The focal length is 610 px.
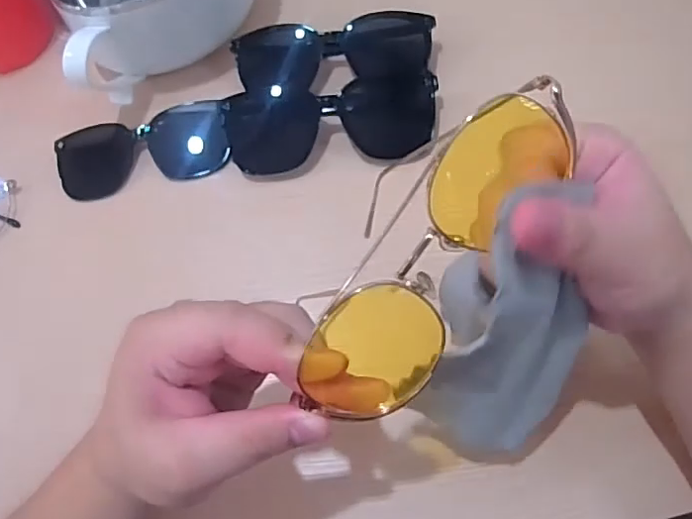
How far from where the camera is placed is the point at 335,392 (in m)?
0.221

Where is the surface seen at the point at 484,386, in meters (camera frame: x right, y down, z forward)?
(0.060, 0.055, 0.257)

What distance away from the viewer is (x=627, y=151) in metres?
0.225

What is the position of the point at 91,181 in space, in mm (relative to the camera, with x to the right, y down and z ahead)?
(-187, -59, 419)

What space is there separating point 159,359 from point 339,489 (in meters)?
0.159

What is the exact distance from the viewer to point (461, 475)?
32.4cm

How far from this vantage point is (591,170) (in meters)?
0.218

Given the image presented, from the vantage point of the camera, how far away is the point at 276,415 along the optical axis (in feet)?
0.712

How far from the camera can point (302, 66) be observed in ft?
1.384

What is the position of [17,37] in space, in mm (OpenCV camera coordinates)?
(-293, -200, 462)

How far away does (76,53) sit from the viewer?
1.185ft

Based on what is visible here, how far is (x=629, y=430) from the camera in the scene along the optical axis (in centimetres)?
32.1

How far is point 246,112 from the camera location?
0.421 meters
